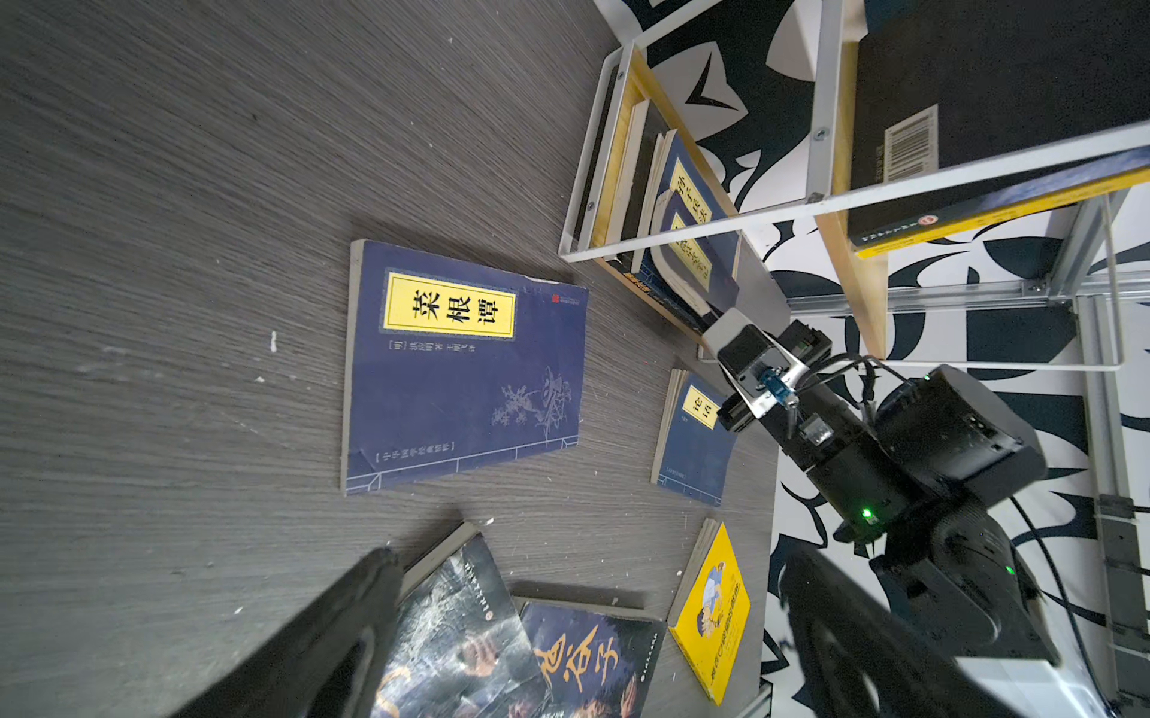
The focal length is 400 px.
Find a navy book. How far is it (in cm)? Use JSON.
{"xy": [465, 337], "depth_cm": 26.9}
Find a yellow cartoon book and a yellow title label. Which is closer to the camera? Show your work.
Yellow cartoon book: at (713, 602), depth ~ 55.0 cm
Yellow title label: at (425, 305), depth ~ 24.6 cm
Depths: 24.6 < 55.0
Answer: yellow title label
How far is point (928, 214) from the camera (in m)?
0.214
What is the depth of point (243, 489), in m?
0.190
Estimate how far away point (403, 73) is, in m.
0.248
